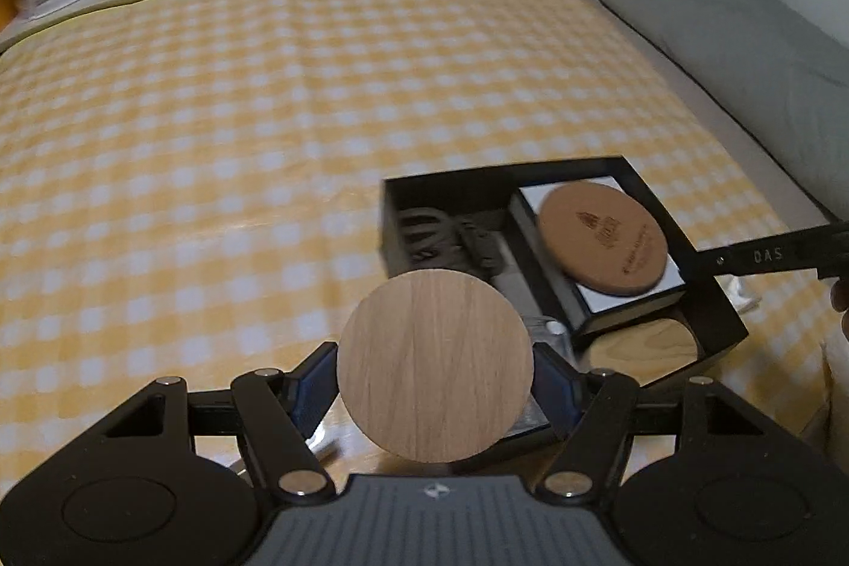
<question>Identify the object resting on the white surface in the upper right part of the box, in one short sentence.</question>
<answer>It is a round brown disc with a dark design and lettering on it.</answer>
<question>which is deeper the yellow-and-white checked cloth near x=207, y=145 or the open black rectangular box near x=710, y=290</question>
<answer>The yellow-and-white checked cloth</answer>
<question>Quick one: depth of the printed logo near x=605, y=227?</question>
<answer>28.6 cm</answer>
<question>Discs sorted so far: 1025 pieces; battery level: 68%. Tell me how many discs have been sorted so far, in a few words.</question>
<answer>1025 pieces</answer>
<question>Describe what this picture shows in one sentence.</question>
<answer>A black gripper holds a round, pale wooden disc in front of an open black box of assorted items on a yellow-and-white checked cloth.</answer>
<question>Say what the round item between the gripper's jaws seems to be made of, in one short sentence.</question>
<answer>It seems to be made of wood.</answer>
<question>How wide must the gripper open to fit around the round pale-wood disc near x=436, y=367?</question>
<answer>5.9 cm</answer>
